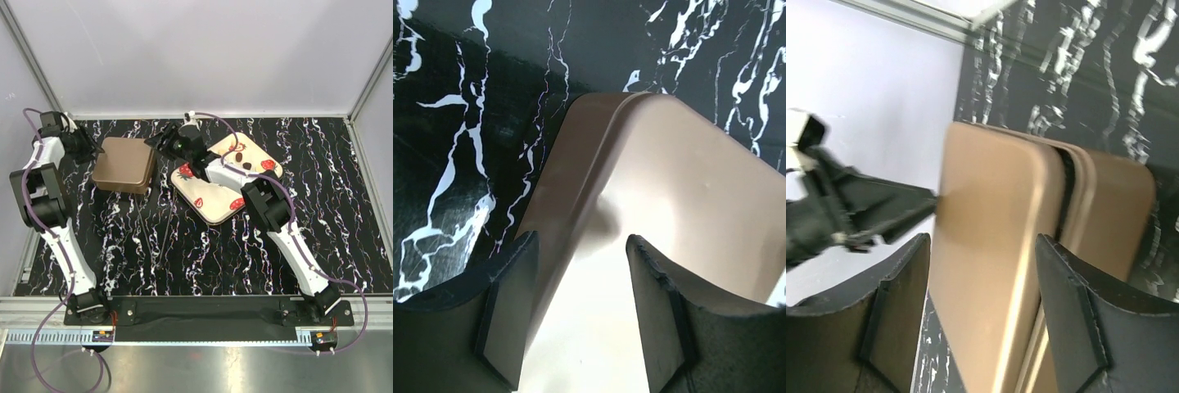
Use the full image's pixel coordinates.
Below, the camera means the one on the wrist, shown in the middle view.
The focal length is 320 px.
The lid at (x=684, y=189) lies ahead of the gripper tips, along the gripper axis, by 3 centimeters.
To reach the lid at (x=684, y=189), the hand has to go right.
